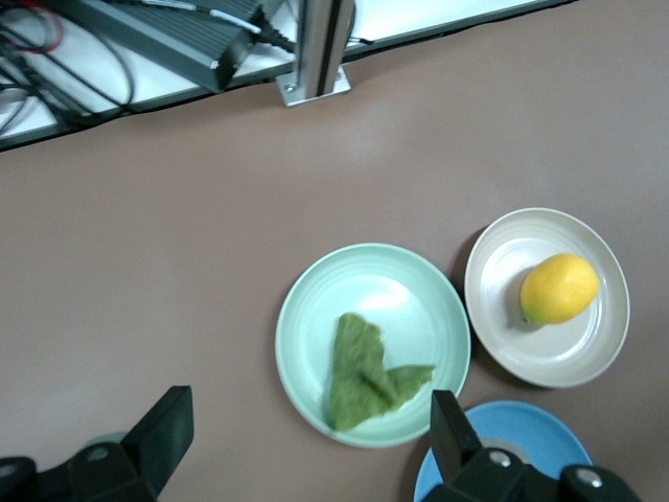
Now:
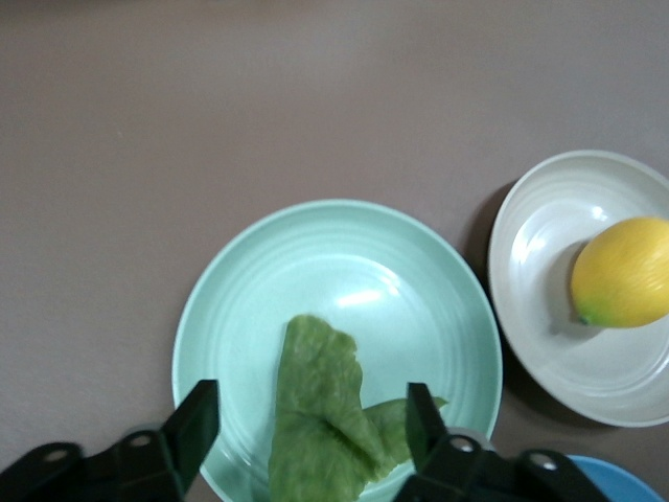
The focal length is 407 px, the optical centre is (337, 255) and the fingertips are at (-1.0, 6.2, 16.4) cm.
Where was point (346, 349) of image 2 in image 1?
[374, 334]
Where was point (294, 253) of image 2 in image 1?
[343, 274]
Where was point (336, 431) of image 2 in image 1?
[368, 380]
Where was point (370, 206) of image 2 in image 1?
[389, 246]
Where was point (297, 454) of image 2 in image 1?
[346, 392]
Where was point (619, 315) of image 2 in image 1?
[545, 316]
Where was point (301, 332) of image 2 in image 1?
[348, 323]
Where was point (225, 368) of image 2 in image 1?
[302, 343]
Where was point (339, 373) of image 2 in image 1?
[370, 348]
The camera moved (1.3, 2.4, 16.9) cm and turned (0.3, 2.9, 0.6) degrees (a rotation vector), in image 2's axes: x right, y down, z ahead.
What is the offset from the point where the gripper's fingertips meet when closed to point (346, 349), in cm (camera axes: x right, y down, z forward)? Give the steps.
Same point in image 1: (374, 334)
Lens distortion: small, but the parallax is too slight for a reliable depth
Depth by eye ≈ 25.5 cm
Right of the camera = (x − centre x) × depth ÷ focal length = (346 − 337) × 25.5 ÷ 407 = 0.6 cm
Down from the camera = (y − centre y) × depth ÷ focal length = (349 − 255) × 25.5 ÷ 407 = 5.9 cm
Offset = (right, down, depth) − fingertips = (0.6, 5.9, 25.5) − (-1.0, 6.2, 16.4) = (1.6, -0.3, 9.1) cm
Would the fingertips close on that exact spot? no
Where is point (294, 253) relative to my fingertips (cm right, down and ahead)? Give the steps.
Same point in image 1: (343, 274)
Lens distortion: small
Without the rotation = (343, 274) rotated by (-0.3, -2.9, -0.6) degrees = (323, 276)
Parallax in x = 323 − 294 = 29 px
Pixels from centre = 323 − 337 = -14 px
Depth = (focal length × move right − pixels from centre × move ahead) ÷ parallax = (407 × 1.3 − (-14) × 16.9) ÷ 29 = (529.1 − (-236.6)) ÷ 29 = 765.7 ÷ 29 = 26.4 cm
Right of the camera = (x − centre x) × depth ÷ focal length = (294 − 337) × 26.4 ÷ 407 = -2.8 cm
Down from the camera = (y − centre y) × depth ÷ focal length = (253 − 255) × 26.4 ÷ 407 = -0.1 cm
Offset = (right, down, depth) − fingertips = (-2.8, -0.1, 26.4) − (-1.0, 6.2, 16.4) = (-1.8, -6.3, 10.0) cm
Would the fingertips close on that exact spot? no
